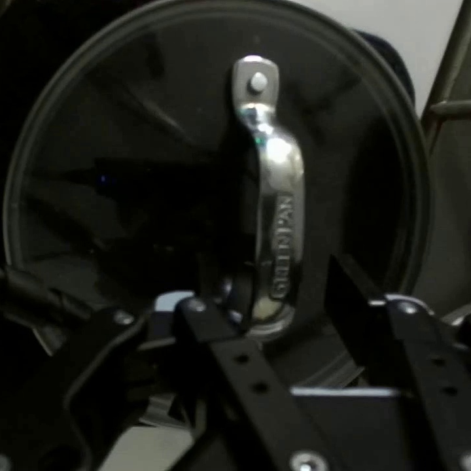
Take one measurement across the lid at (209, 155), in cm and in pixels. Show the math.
Physical size ≈ 16.6 cm
Opposite edges: (21, 135), (425, 178)
Size in pixels = √((425 - 21)² + (178 - 135)²) = 406 px
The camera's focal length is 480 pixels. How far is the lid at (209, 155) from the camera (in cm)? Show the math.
Depth = focal length × physical size / size in pixels = 480 × 16.6 / 406 = 19.6 cm
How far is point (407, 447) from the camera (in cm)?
8.3
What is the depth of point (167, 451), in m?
0.221
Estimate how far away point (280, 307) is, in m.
0.158
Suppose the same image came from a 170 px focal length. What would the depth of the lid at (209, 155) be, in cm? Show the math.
Depth = focal length × physical size / size in pixels = 170 × 16.6 / 406 = 7.0 cm
